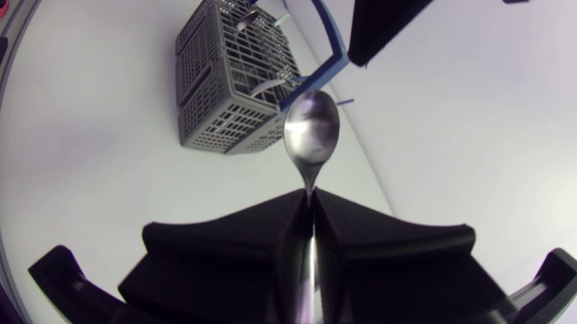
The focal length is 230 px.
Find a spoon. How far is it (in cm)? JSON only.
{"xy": [311, 133], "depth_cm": 10.4}
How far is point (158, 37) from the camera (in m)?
0.284
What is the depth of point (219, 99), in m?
0.212
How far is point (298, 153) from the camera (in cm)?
10.3
